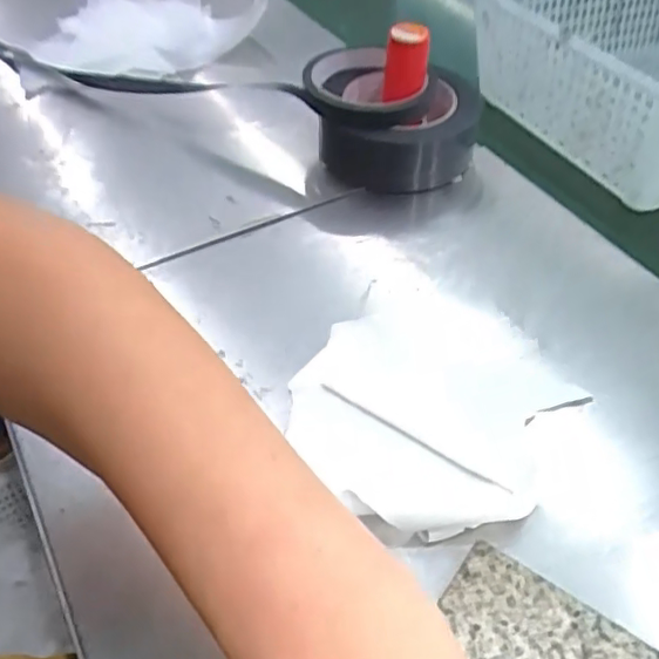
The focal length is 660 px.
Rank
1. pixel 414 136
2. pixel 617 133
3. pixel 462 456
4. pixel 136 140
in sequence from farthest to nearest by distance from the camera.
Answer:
1. pixel 136 140
2. pixel 617 133
3. pixel 414 136
4. pixel 462 456

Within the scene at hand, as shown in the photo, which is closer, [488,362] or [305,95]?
[488,362]

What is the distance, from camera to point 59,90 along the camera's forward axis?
0.646m

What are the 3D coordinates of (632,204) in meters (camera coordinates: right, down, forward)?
(0.253, -0.104, 0.554)

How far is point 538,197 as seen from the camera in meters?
0.491

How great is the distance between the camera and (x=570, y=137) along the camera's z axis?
585 mm

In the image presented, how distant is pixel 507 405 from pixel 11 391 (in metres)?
0.253

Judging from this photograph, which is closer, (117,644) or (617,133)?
(117,644)

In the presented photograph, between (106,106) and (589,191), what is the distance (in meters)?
0.452

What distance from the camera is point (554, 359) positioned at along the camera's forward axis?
0.393 metres

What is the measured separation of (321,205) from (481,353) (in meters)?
0.176

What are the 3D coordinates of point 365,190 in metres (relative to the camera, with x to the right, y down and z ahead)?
(0.027, -0.107, 0.509)

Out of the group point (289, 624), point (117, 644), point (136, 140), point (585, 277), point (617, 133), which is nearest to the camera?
point (289, 624)

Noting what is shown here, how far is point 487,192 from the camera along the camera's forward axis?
507mm

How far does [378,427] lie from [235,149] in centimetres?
30.0

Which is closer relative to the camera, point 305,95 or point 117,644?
point 117,644

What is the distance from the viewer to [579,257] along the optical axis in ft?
1.467

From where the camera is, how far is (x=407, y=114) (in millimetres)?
487

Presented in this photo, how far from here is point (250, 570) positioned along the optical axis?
15.1 centimetres

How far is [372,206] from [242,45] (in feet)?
0.780

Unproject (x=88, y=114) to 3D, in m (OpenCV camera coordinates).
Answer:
(-0.225, -0.201, 0.620)

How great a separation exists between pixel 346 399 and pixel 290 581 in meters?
0.222

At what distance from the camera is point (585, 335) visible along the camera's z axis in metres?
0.405
